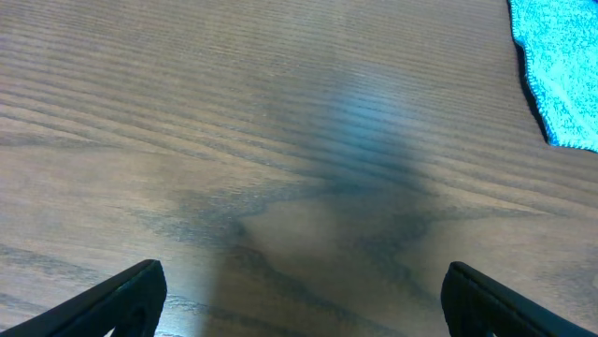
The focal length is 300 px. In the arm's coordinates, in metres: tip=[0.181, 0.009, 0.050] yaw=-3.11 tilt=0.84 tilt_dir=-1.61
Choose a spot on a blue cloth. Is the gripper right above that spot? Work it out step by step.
Blue cloth: pixel (561, 65)
Going straight down, the gripper lands at: (288, 282)
Offset right in the image: about 0.196 m
Offset up in the image: about 0.149 m
Image right, in the arm's axes = (cos(yaw), sin(yaw)) = (cos(-3.11), sin(-3.11)) = (-1.000, -0.032)
Image up, in the arm's axes = (-sin(yaw), cos(yaw)) = (0.032, -1.000)
Move = offset right * image right + offset up * image up = 0.196 * (-1.000, -0.032) + 0.149 * (0.032, -1.000) = (-0.191, -0.155) m
Target = tip + move = (0.181, 0.009) + (-0.191, -0.155) = (-0.010, -0.146) m
Distance to move = sqrt((-0.191)^2 + (-0.155)^2) = 0.246 m
Lined up (within 0.02 m)? 0.246 >= 0.02, so no
